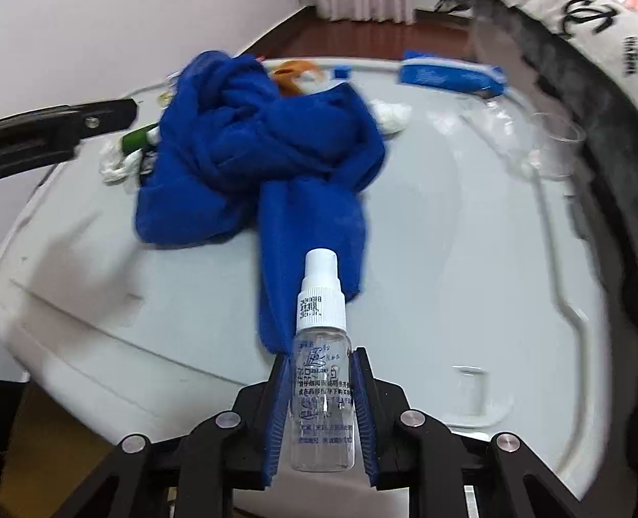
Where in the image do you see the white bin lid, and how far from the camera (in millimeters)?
(447, 258), 186 millimeters

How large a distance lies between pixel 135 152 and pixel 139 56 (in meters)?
0.66

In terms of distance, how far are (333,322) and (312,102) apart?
5.16 inches

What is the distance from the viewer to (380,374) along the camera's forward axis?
6.00 inches

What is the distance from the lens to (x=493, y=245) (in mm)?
186

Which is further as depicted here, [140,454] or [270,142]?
[270,142]

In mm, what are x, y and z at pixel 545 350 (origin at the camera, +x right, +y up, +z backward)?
(134, -51, -144)

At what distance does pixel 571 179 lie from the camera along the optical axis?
7.93 inches

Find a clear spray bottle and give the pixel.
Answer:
(322,380)

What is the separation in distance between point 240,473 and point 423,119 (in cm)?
29.8

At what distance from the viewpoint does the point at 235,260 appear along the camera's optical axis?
203 millimetres

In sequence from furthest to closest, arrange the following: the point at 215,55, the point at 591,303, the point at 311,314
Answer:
the point at 215,55 → the point at 591,303 → the point at 311,314

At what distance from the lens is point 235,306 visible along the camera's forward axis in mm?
185

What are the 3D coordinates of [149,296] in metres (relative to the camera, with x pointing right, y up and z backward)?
(-0.119, -0.024, -0.196)

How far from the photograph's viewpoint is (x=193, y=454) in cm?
5.9

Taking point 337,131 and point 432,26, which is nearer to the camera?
point 337,131

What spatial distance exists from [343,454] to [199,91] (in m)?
0.25

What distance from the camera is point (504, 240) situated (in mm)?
188

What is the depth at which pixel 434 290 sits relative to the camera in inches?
6.88
